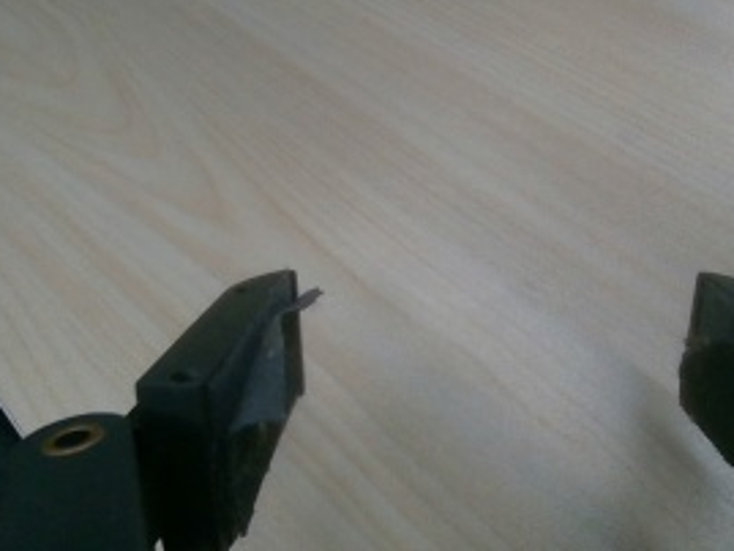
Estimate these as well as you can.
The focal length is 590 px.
At what distance from the camera does the spot at pixel (664, 165) appear?
13.9 cm.
How far back from the lens is the spot at pixel (454, 9)?
17.6 cm.
Who's farther from the camera here, the spot at pixel (178, 325) or the spot at pixel (263, 53)?
The spot at pixel (263, 53).
Check which of the spot at pixel (448, 143) and the spot at pixel (427, 538) is farther from the camera.
The spot at pixel (448, 143).
How far is the spot at pixel (413, 55) from where the picture was taken?
17.0 cm.
Estimate how far the spot at pixel (427, 538) lies from the spot at pixel (263, 53) in the physical scene.
14.2 cm.
